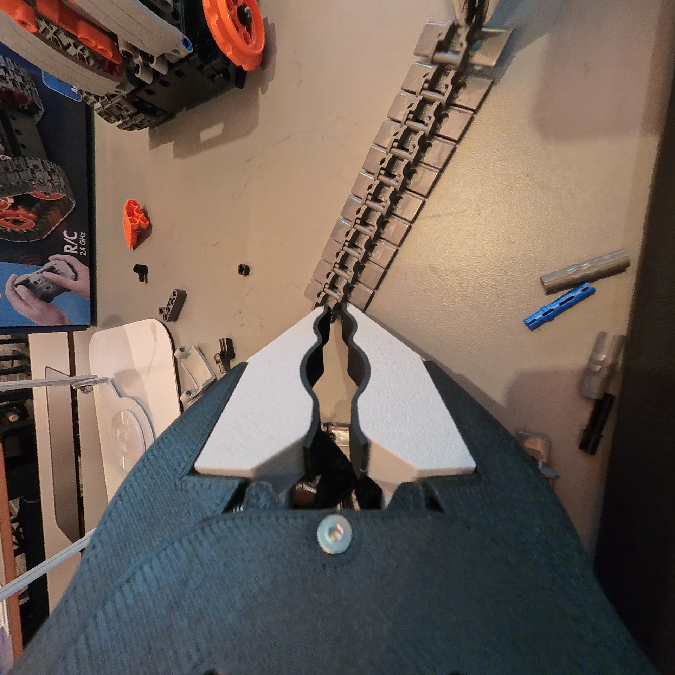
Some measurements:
### Who's closer to the camera, the spot at (156, 100) or the spot at (423, 251)?
The spot at (423, 251).

